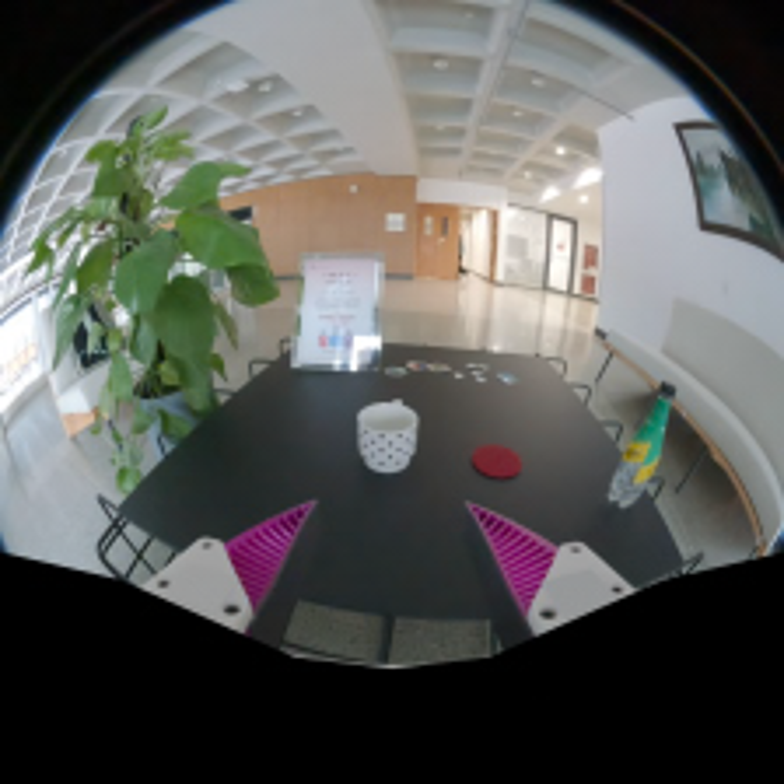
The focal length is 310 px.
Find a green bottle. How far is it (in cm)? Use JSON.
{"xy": [642, 446], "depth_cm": 32.3}
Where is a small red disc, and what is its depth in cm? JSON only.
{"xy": [495, 460], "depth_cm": 48.9}
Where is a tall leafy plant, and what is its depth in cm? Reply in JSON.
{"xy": [148, 281], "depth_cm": 37.2}
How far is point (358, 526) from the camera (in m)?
0.36
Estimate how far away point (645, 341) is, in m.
2.16
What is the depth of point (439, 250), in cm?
682.9
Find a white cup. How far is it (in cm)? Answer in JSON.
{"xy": [386, 435], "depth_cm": 42.7}
